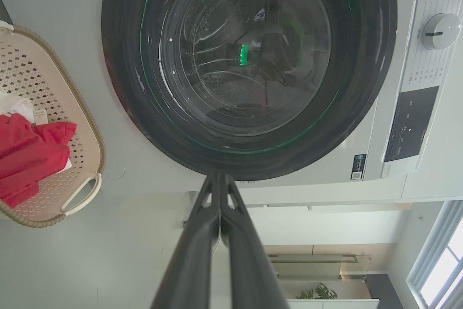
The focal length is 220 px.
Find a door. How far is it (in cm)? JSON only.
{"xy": [250, 76], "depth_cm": 42.9}
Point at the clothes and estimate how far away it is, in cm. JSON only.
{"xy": [0, 148], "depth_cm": 26.4}
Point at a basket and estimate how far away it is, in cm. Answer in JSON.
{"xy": [85, 121], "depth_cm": 41.7}
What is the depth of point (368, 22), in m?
0.291
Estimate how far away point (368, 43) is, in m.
0.301
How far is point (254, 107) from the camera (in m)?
0.441
